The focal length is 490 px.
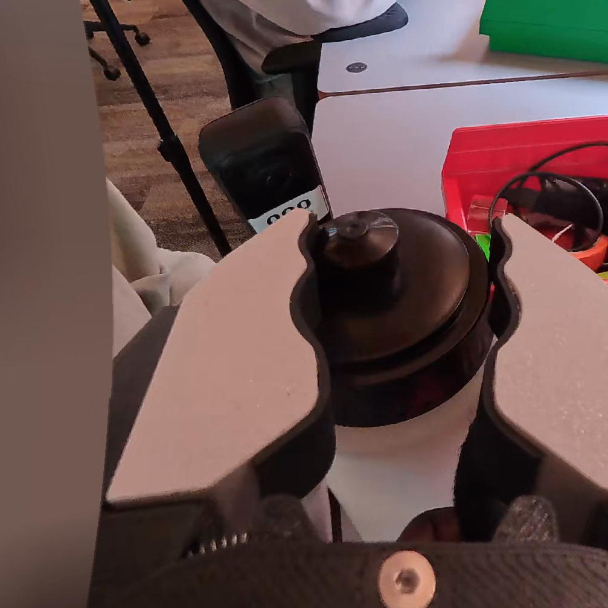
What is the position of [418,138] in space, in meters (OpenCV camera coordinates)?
(0.157, -0.228, 0.624)

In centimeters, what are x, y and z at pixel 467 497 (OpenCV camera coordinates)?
(12.1, 13.8, 35.4)

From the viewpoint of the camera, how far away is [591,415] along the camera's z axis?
0.07m

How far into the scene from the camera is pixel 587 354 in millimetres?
76

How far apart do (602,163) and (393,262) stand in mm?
472

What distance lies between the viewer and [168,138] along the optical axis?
3.070 ft

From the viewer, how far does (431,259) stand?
12.9 cm

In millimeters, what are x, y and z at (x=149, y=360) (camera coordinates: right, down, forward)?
(-24, 8, 89)

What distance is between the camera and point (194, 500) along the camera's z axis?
0.07 m

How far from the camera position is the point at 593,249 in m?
0.41

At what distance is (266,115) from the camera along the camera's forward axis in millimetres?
199

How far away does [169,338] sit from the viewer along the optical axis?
93 mm

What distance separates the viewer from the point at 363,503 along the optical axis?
1.246ft
